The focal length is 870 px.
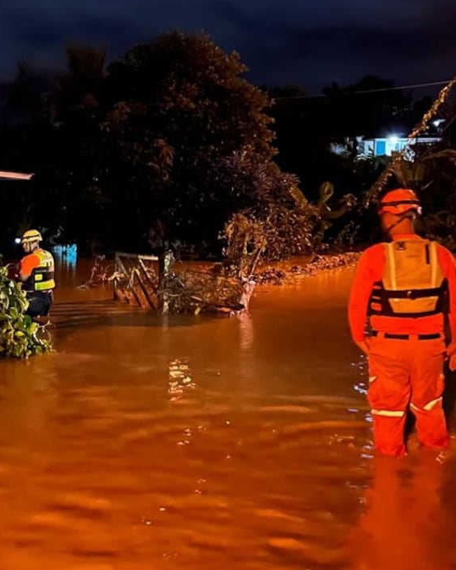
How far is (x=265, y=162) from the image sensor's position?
76.5 ft

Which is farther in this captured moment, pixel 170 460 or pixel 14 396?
pixel 14 396

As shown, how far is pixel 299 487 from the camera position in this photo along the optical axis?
607cm

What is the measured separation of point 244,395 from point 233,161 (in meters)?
14.1

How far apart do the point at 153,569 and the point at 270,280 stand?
53.5 ft

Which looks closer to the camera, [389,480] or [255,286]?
[389,480]

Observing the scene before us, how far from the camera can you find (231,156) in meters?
22.5

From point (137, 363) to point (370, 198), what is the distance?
71.0ft

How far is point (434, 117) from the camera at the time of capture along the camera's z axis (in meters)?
45.6

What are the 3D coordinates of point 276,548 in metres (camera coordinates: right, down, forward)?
(0.27, 1.50, 4.99)

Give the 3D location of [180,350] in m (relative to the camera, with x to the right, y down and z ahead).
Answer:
(-0.63, 0.87, 11.45)

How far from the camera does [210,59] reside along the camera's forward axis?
23238 mm

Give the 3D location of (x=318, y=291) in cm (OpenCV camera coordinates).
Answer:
(197, 14, 1924)

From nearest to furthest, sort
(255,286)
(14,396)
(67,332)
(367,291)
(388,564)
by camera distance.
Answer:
(388,564), (367,291), (14,396), (67,332), (255,286)

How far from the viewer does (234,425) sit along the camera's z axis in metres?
7.69

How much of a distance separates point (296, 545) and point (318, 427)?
270cm

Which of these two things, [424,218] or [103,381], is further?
[424,218]

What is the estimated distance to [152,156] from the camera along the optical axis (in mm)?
22125

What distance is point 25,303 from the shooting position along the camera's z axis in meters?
10.7

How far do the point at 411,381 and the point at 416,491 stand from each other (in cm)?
75

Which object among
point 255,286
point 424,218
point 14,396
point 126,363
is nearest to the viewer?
point 14,396

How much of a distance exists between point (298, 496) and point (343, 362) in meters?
4.96

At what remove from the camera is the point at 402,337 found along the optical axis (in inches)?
240
